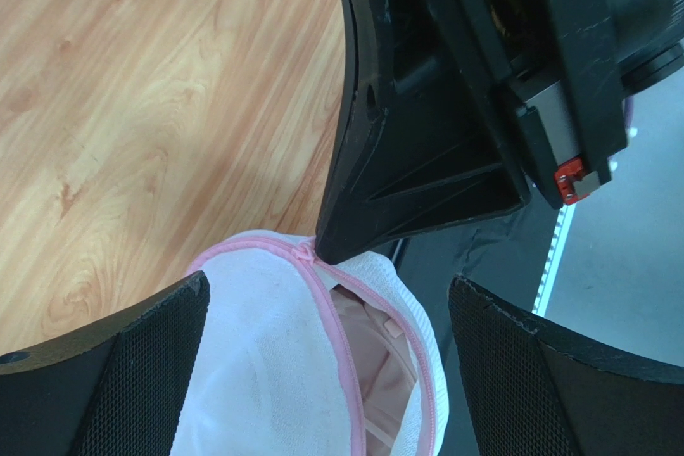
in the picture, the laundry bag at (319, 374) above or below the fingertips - below
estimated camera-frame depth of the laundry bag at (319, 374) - 6.2 inches
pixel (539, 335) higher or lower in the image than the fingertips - lower
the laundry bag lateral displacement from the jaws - 0.1 inches to the left
